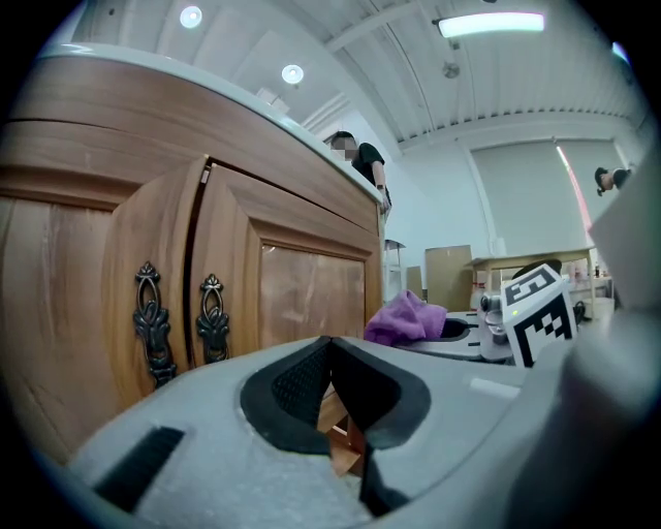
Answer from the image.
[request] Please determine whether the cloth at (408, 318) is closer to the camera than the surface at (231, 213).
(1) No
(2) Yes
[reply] 1
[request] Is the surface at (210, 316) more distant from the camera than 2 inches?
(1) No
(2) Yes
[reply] 2
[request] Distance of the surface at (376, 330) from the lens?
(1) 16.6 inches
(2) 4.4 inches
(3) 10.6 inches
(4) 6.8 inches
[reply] 4
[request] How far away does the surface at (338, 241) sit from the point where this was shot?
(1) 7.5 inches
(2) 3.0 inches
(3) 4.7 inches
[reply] 1
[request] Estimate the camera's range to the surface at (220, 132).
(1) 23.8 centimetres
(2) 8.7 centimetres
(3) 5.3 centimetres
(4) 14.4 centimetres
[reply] 2
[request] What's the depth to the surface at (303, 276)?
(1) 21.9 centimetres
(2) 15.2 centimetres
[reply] 2
